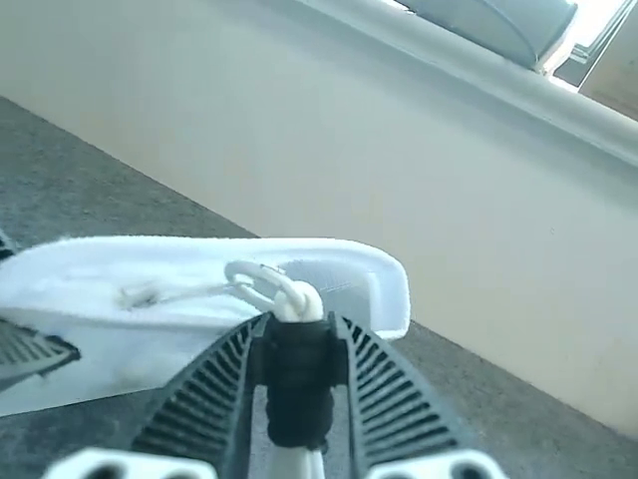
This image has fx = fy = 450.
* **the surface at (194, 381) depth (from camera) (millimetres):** 96
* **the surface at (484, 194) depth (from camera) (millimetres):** 459
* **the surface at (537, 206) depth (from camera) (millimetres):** 468
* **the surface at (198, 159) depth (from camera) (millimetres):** 498
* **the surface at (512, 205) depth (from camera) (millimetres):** 467
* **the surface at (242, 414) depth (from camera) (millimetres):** 94
